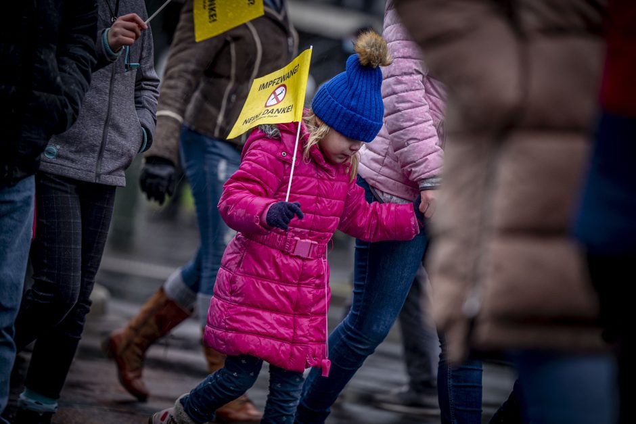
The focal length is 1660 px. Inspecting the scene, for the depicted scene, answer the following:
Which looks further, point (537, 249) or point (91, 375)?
point (91, 375)

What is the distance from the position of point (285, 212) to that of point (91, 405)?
2839mm

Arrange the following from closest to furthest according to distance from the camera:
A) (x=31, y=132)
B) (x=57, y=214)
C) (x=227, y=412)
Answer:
(x=31, y=132), (x=57, y=214), (x=227, y=412)

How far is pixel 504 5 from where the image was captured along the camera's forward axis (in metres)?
3.80

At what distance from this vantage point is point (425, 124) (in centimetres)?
678

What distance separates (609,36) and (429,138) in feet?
9.83

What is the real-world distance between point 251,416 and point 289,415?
1864 millimetres

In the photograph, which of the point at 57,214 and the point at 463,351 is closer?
the point at 463,351

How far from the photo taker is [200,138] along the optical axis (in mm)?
8555

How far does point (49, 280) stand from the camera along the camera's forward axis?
20.0 ft

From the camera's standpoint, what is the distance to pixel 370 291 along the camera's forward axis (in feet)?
22.9

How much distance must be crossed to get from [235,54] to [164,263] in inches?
667

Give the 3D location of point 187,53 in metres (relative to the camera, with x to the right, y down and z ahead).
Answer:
(-0.67, -0.81, 8.49)

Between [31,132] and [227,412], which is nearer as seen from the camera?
[31,132]

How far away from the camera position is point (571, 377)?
366cm

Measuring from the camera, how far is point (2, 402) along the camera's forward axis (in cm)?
539

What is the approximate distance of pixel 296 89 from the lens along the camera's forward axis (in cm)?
662

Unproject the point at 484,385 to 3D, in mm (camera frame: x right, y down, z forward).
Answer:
(1242, 1300, 12414)

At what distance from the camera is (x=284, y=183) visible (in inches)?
253

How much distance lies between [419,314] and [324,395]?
371cm

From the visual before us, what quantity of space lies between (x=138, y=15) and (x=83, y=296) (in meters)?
1.18

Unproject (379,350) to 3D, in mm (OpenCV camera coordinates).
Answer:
(567, 1271, 15211)

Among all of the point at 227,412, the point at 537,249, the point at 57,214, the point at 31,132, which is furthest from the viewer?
the point at 227,412
